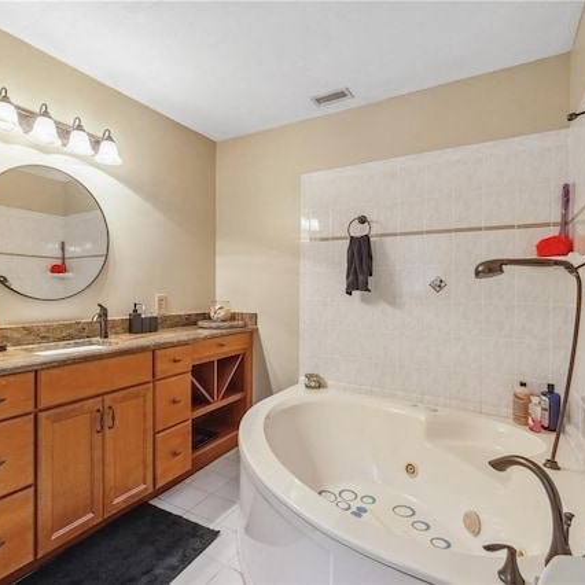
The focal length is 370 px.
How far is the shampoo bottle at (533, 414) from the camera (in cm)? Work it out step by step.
Opposite edges: (534, 395), (534, 432)
Actual size ≈ 17.8 cm
Apparent size = 432 - 395 = 37 px
Depth = focal length · actual size / apparent size = 370 · 17.8 / 37 = 178.0 cm
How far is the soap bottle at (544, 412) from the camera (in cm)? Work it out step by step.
Opposite edges: (544, 390), (546, 430)
Actual size ≈ 19.0 cm
Apparent size = √((546 - 544)² + (430 - 390)²) = 40 px
Depth = focal length · actual size / apparent size = 370 · 19.0 / 40 = 175.8 cm
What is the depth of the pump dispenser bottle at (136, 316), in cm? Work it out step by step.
Opposite edges: (136, 302), (136, 334)
Actual size ≈ 20.4 cm
Apparent size = 334 - 302 = 32 px
Depth = focal length · actual size / apparent size = 370 · 20.4 / 32 = 235.9 cm
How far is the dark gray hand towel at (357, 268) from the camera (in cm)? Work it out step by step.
Opposite edges: (360, 235), (358, 291)
Actual size ≈ 34.3 cm
Apparent size = √((360 - 358)² + (291 - 235)²) = 56 px
Depth = focal length · actual size / apparent size = 370 · 34.3 / 56 = 226.6 cm
